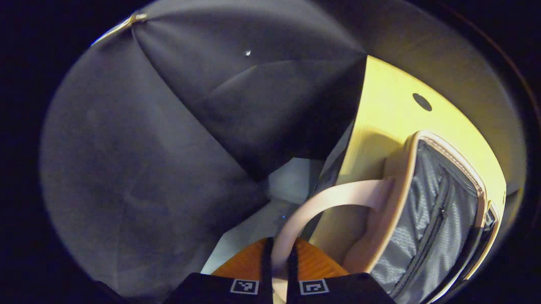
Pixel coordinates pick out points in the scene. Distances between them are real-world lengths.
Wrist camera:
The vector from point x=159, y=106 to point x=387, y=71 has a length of 492 mm.
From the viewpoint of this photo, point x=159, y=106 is 218 mm away.
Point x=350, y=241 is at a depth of 142 mm.
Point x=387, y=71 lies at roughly 278 mm from the camera.
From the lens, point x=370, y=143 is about 205 mm away.
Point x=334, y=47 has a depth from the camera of 304 mm.
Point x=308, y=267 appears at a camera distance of 77 mm.
